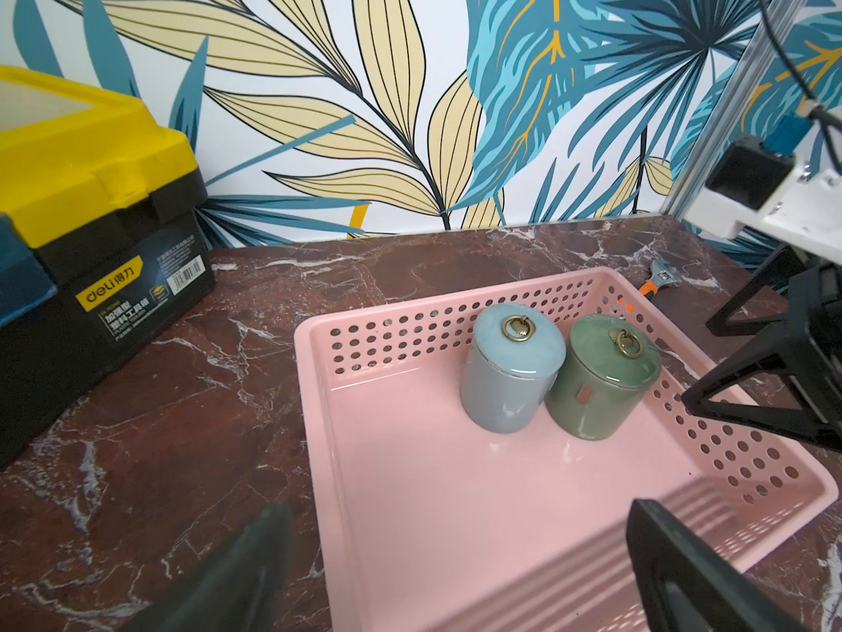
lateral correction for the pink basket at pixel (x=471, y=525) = right
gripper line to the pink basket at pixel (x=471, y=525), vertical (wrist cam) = down 0.17 m
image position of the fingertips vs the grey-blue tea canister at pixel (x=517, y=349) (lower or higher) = lower
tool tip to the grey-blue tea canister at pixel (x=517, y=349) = 0.19 m
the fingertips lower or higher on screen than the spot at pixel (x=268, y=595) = higher
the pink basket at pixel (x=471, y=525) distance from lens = 0.27 m
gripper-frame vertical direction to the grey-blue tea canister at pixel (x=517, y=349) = down
